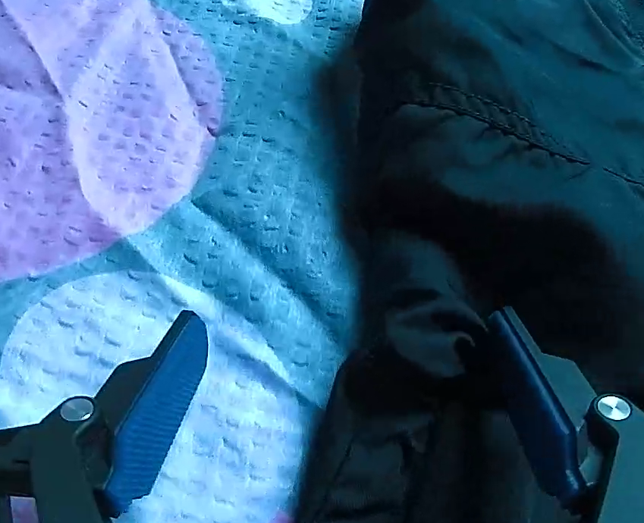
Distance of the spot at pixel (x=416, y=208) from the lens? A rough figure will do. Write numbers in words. Thirteen centimetres
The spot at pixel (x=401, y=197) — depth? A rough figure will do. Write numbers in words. Thirteen centimetres
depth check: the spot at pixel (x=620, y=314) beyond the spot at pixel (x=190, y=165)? No
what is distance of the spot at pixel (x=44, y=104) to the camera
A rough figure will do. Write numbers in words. Fifteen centimetres
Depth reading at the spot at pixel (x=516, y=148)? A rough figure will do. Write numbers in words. Thirteen centimetres
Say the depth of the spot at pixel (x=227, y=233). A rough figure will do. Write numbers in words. Fourteen centimetres
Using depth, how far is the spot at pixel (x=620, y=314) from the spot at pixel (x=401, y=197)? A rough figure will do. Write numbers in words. Seven centimetres
